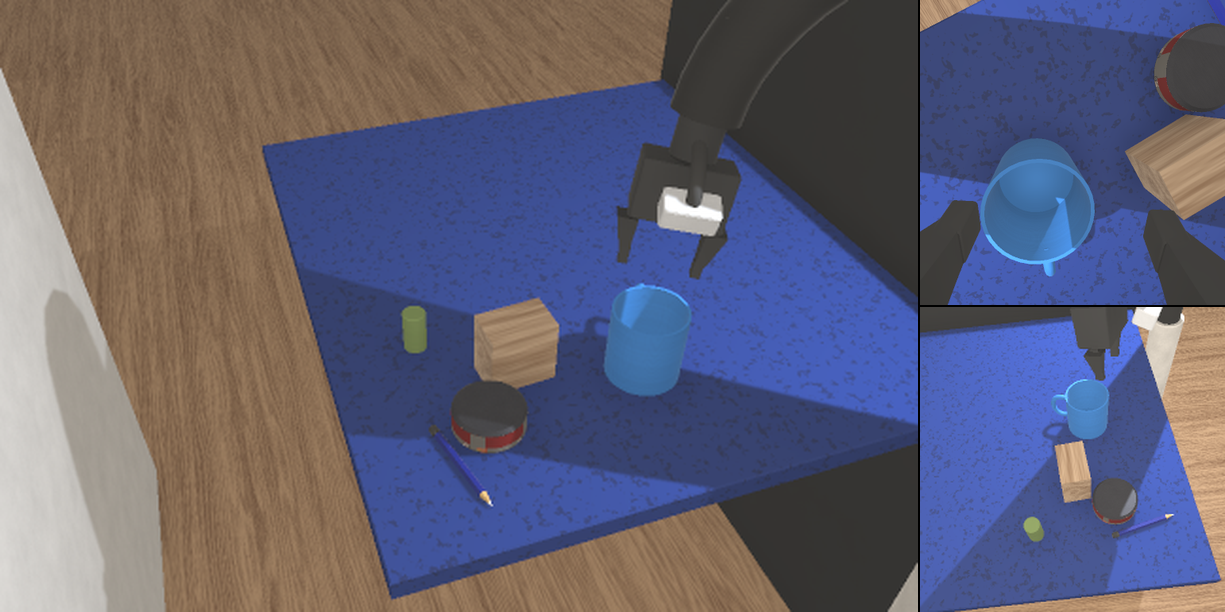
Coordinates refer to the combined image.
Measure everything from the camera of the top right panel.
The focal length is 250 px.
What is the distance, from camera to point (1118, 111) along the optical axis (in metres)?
0.286

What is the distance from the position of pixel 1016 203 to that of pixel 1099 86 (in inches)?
6.33

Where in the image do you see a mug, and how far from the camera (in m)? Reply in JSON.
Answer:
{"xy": [1037, 205], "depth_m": 0.291}

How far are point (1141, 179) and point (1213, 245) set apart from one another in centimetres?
15.1

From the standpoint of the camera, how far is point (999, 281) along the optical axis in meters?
0.310

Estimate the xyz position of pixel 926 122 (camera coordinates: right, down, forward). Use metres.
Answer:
(-0.152, -0.031, 0.257)

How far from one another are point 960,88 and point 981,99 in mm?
24

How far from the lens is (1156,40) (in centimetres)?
27.6

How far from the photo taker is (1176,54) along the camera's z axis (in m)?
0.247

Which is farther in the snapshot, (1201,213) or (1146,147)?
(1201,213)

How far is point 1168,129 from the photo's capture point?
0.289 m

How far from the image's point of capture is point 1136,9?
26.5cm

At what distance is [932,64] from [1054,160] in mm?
166

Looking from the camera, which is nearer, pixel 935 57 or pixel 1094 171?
pixel 935 57

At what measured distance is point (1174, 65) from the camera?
249mm

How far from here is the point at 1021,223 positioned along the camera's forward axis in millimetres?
259

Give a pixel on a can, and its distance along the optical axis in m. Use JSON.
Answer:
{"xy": [1200, 68], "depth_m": 0.254}

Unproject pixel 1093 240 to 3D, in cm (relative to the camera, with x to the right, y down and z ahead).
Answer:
(2.6, 11.0, 31.7)

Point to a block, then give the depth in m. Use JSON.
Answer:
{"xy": [1194, 162], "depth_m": 0.221}

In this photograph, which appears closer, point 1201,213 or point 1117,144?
point 1117,144

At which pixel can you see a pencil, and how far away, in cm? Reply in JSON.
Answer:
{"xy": [1224, 19], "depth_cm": 27.3}
